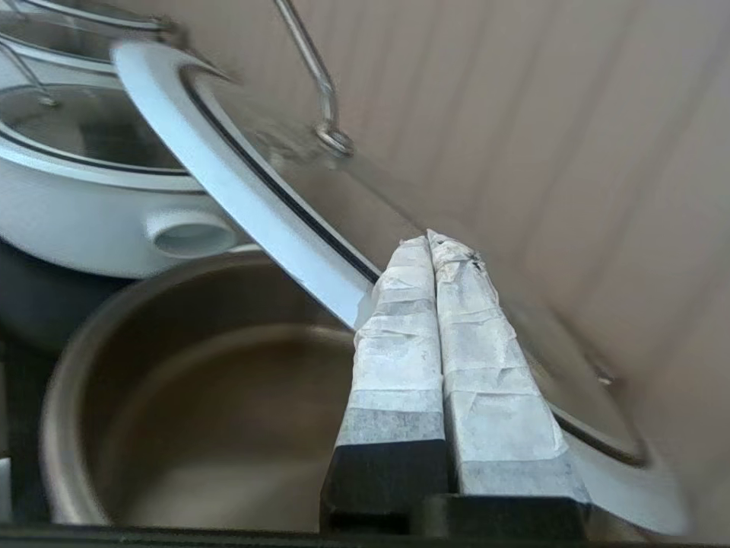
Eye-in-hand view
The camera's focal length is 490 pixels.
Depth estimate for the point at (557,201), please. 429mm
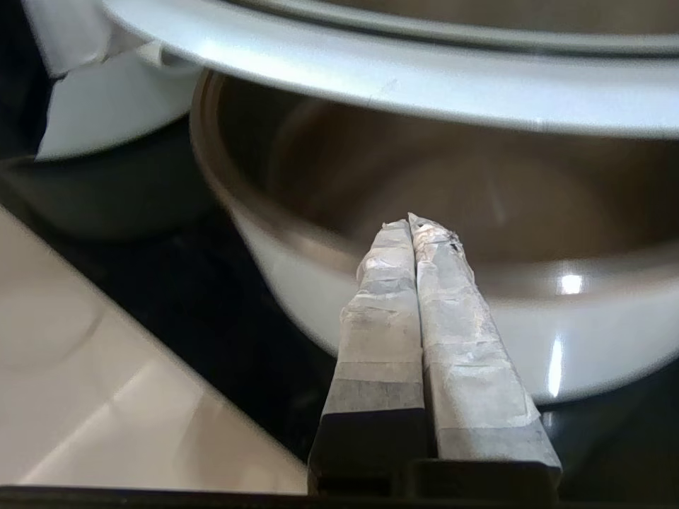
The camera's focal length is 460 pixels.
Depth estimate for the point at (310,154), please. 350mm
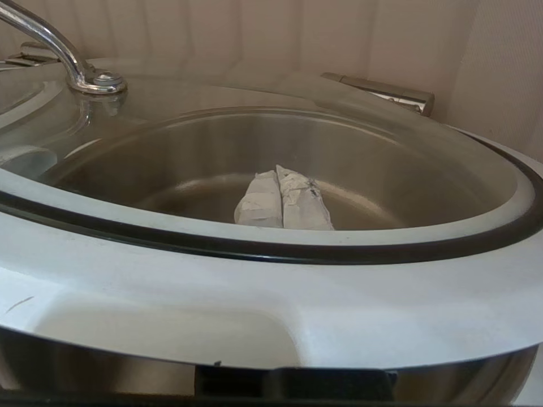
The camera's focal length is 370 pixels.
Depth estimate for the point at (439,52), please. 338mm
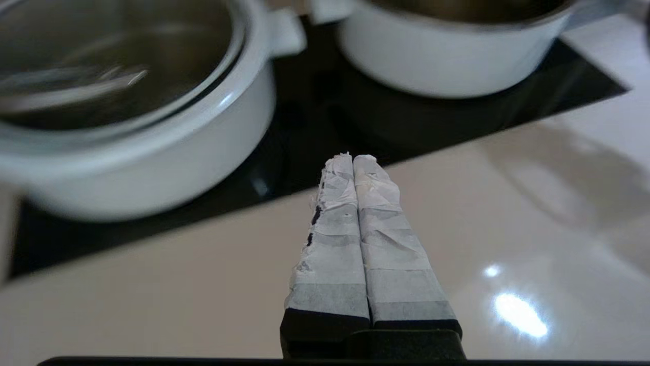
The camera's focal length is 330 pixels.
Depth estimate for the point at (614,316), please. 313mm
